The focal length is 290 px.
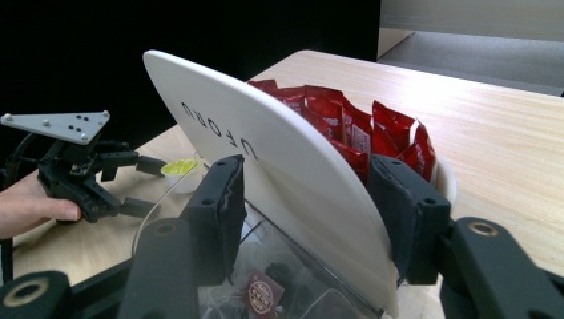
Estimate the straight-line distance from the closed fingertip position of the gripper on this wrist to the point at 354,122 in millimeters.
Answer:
63

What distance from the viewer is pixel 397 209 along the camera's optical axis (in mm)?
80

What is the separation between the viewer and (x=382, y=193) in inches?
3.45

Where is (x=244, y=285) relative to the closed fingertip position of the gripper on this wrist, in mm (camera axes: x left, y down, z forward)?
(30, 64, 48)

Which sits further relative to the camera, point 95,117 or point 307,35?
point 307,35

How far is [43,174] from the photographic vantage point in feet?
1.045

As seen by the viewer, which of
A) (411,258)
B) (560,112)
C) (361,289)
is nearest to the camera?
(411,258)

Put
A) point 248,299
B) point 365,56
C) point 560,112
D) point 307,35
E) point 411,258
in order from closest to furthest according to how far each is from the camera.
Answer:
point 411,258, point 248,299, point 560,112, point 307,35, point 365,56

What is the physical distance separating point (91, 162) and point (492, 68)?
1.744m

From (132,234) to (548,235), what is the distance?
0.415 m

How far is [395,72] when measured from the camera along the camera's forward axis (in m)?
0.472

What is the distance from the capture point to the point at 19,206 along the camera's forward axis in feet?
1.048

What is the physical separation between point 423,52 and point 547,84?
64.6 centimetres

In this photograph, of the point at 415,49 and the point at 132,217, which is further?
the point at 415,49

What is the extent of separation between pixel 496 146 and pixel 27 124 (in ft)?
1.578

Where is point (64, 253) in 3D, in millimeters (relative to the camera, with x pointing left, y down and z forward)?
(270, 117, 357)

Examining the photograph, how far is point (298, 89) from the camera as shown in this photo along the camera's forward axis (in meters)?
0.188

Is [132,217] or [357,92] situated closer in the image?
[132,217]

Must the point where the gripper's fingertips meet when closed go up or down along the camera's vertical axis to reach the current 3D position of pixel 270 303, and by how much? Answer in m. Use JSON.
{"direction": "down", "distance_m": 0.065}

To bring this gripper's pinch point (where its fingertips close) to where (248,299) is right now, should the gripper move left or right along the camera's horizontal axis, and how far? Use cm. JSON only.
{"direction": "left", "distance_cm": 2.7}

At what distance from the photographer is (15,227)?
1.095 feet

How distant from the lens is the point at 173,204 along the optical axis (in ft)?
1.207

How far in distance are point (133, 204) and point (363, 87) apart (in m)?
0.370

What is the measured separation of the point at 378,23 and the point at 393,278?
1521 millimetres

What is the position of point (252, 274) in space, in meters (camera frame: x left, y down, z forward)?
(0.016, 0.063, 0.157)

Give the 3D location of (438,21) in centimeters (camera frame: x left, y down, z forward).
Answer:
(-79.7, -69.9, 145.9)

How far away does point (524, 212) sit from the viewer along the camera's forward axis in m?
0.250
